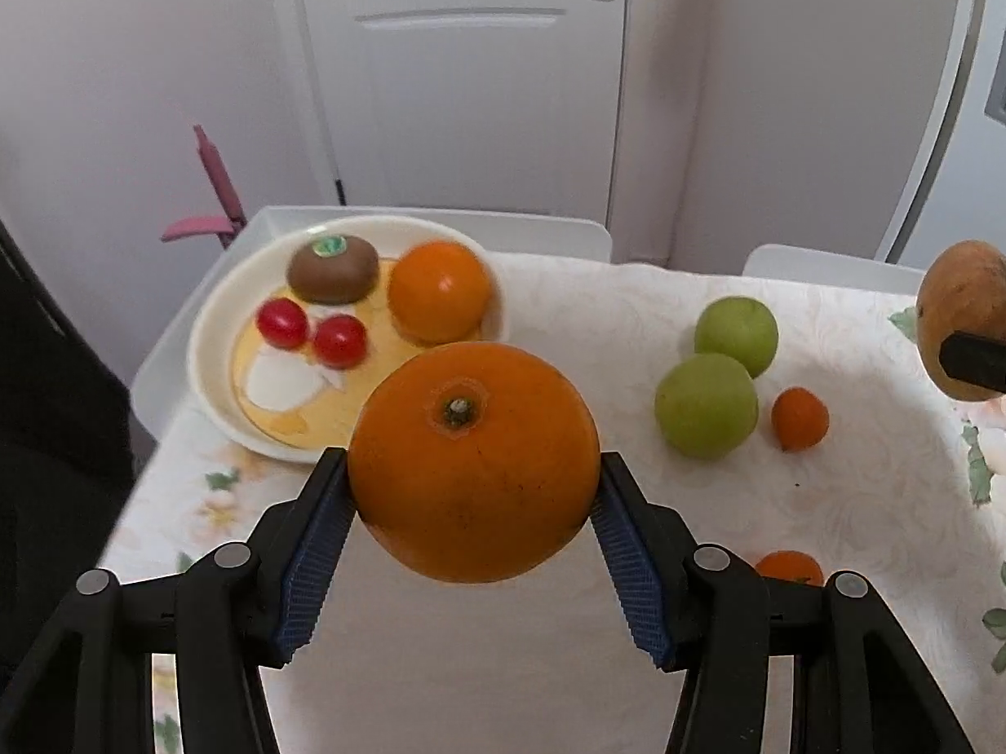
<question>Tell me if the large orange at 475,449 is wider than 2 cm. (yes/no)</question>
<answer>yes</answer>
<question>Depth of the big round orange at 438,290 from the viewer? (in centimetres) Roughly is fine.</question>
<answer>about 27 cm</answer>
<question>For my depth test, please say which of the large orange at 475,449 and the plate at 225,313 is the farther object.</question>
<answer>the plate</answer>
